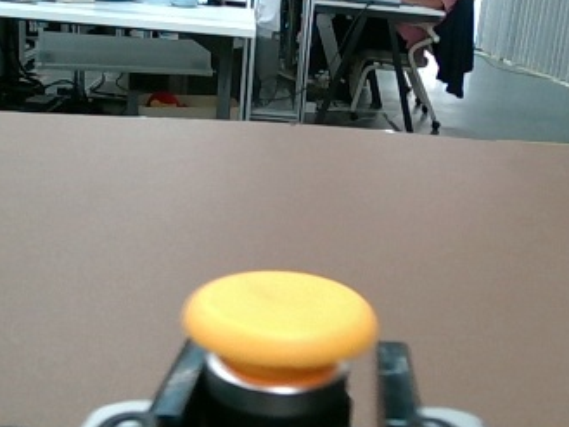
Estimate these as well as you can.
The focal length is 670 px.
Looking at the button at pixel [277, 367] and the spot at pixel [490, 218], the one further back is the spot at pixel [490, 218].
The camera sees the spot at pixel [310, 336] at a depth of 12.8 centimeters.
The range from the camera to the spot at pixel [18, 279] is 30.1 centimeters.
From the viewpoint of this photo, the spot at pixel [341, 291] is 14.6 centimeters away.
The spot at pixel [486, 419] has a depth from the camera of 23.3 centimeters.
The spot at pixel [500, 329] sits 29.0 centimeters from the camera.
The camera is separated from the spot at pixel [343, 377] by 13.3 centimeters.
